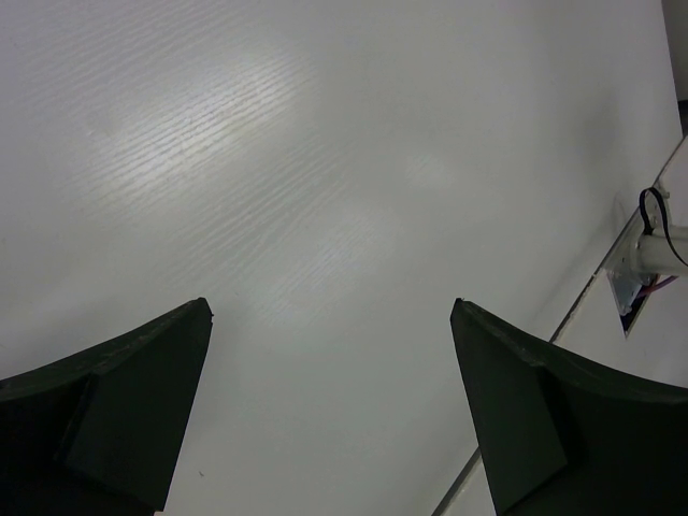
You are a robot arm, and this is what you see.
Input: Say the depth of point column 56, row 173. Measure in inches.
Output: Close to 7.9 inches.
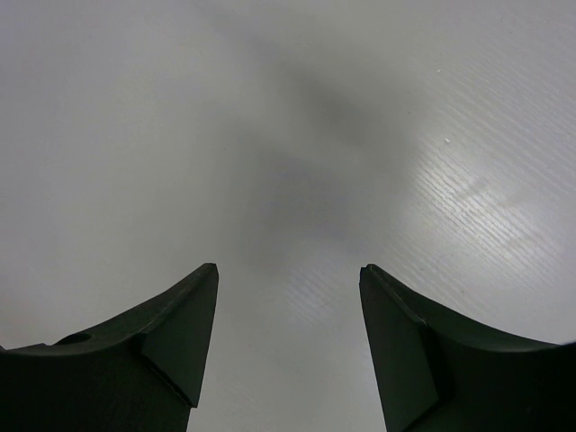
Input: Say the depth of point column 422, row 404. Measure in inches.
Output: Close to 3.2 inches.
